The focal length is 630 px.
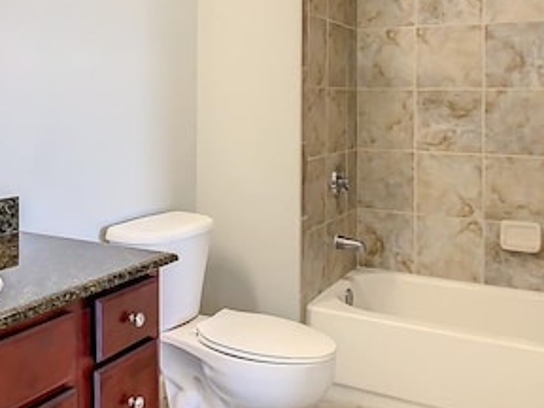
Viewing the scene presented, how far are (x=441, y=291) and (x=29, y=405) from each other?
243 cm

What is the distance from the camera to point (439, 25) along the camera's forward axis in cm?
317

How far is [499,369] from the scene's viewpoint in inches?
101

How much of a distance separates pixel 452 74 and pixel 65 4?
1969 mm

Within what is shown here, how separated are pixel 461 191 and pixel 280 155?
1056mm

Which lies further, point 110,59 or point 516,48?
point 516,48

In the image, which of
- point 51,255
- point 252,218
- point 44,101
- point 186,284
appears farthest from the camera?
point 252,218

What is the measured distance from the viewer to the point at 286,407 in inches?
84.7

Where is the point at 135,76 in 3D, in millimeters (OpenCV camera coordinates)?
(-521, -484, 2325)

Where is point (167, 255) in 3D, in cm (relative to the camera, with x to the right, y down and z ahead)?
(-27, 13, 162)

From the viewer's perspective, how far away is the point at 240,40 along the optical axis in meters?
2.67

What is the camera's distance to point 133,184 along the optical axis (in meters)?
2.37

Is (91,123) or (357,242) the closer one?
(91,123)

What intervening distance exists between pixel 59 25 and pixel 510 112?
2145mm

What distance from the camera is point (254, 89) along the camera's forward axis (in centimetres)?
267

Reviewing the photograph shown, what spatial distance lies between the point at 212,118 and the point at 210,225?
0.60 m

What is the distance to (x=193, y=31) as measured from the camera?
271 cm

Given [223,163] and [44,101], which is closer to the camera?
[44,101]

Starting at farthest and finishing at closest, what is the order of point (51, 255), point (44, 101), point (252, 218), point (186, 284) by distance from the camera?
point (252, 218) > point (186, 284) > point (44, 101) > point (51, 255)

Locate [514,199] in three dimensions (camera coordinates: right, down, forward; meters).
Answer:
(1.10, -0.04, 3.18)

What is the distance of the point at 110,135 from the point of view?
2214 millimetres

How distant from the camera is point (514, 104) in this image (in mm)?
3117

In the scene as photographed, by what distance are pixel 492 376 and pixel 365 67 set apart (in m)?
1.56
